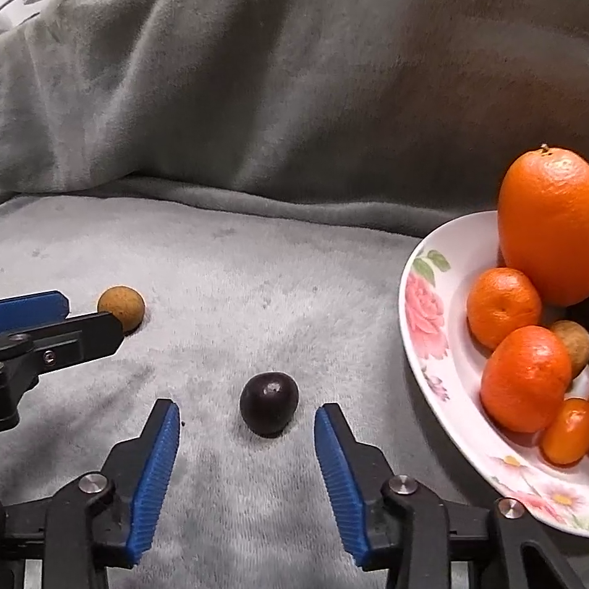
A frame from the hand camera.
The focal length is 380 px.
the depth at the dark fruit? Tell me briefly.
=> Maybe 14.0 centimetres.
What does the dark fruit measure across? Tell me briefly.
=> 2.2 centimetres or so.
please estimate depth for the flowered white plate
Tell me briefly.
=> I'd say 14.7 centimetres.
